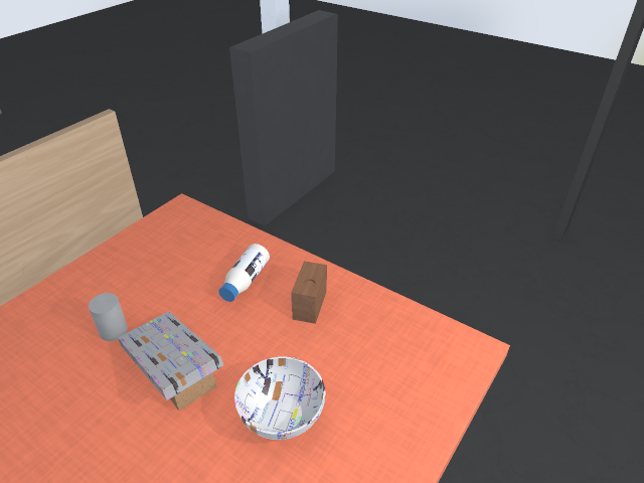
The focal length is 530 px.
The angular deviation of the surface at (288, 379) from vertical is 41 degrees.
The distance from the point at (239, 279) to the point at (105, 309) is 0.21 metres.
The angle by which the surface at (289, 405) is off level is 0 degrees.
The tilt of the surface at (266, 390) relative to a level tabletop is 43 degrees.
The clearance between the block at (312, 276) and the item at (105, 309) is 0.26 metres.
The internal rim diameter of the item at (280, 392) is 0.11 metres.
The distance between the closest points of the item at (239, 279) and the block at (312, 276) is 0.08 metres.
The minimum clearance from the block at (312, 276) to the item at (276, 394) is 0.11 metres.
